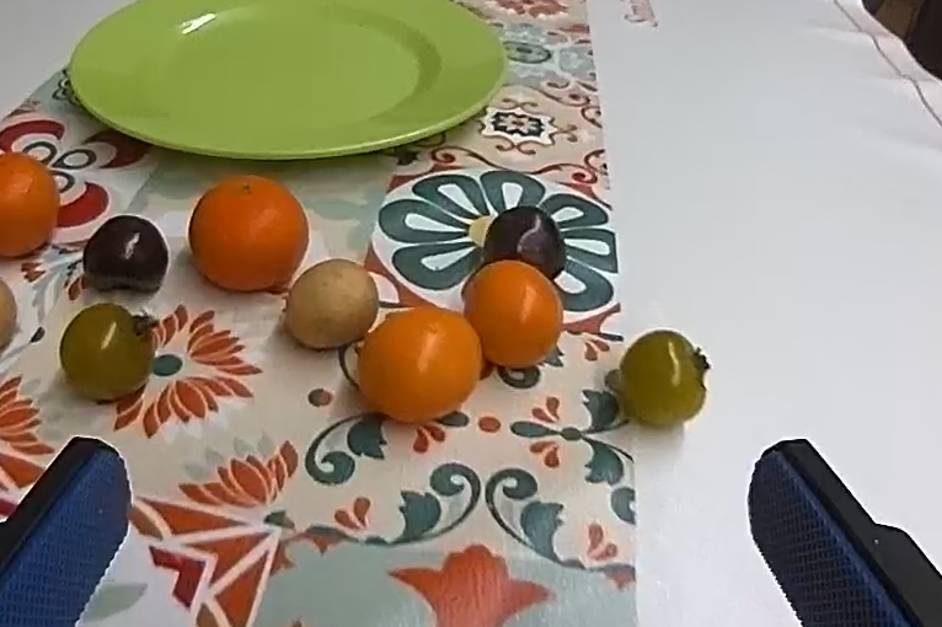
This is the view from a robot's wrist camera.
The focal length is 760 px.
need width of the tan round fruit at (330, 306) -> 2.7 cm
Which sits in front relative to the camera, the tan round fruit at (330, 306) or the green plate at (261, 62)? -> The tan round fruit
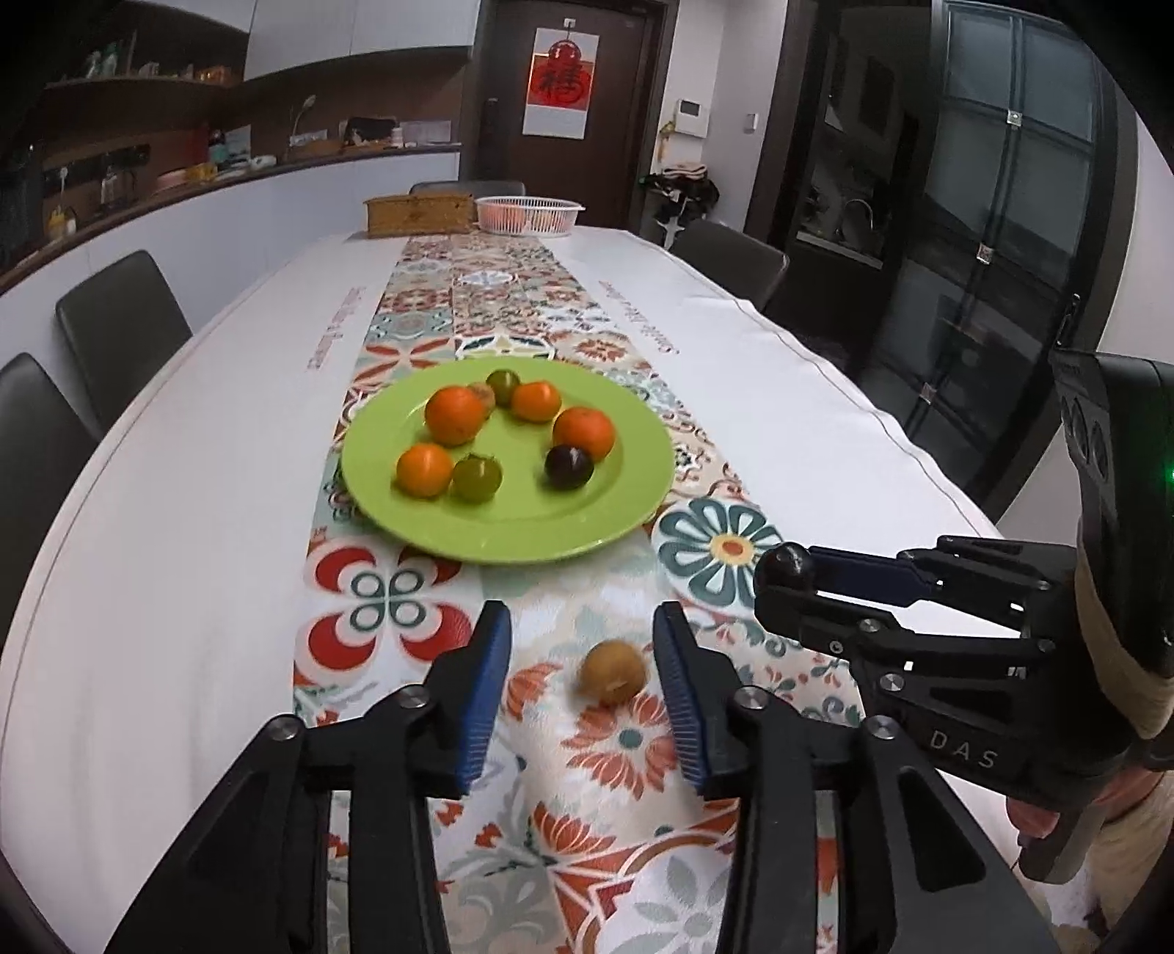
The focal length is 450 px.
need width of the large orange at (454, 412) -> 3.9 cm
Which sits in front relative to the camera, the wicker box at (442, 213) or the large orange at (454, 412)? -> The large orange
